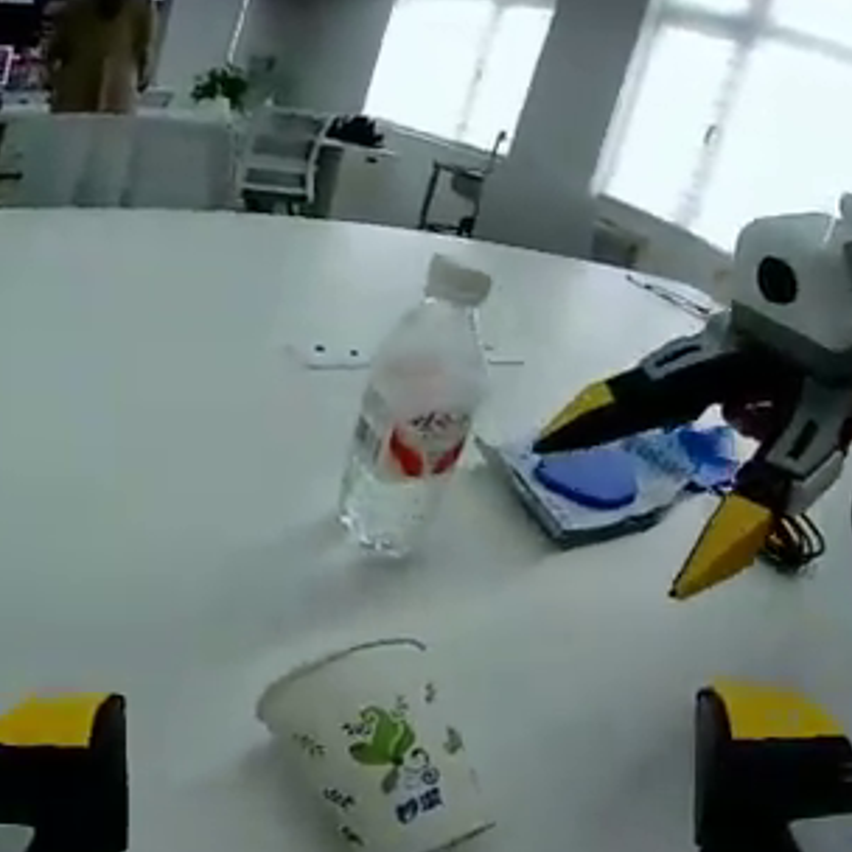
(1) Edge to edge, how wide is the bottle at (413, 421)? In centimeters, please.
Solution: Maybe 6.0 centimetres.
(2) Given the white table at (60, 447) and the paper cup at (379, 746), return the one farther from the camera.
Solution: The white table is the farther one.
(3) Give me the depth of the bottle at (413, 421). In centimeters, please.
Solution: Approximately 29.6 centimetres.
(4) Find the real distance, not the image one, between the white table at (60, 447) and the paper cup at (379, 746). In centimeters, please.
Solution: 29.1 centimetres or so.
